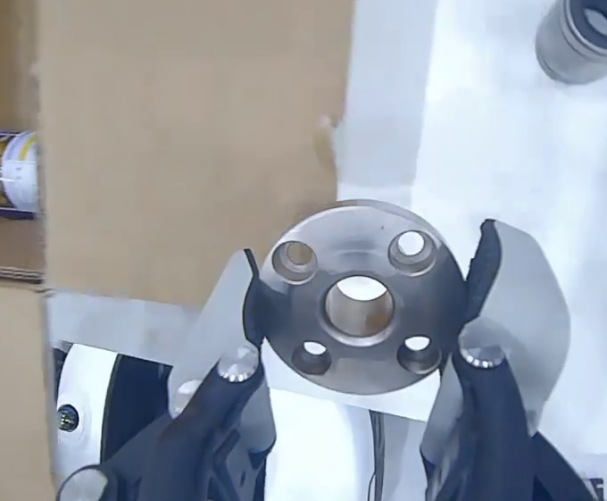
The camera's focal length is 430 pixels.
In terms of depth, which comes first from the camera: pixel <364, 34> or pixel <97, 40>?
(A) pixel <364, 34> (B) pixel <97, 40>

(B)

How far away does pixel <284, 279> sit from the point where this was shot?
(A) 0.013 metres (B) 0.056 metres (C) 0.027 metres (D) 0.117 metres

(D)

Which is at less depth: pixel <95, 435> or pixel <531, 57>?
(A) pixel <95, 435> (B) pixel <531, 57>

(B)

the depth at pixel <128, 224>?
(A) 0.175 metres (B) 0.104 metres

(A)

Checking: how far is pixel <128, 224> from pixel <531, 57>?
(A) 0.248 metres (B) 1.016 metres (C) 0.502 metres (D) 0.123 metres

(A)

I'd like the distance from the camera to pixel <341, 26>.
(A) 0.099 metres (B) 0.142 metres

(B)

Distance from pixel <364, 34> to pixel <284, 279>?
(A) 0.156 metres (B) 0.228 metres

(B)

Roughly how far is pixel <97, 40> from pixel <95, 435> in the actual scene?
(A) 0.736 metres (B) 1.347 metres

(A)

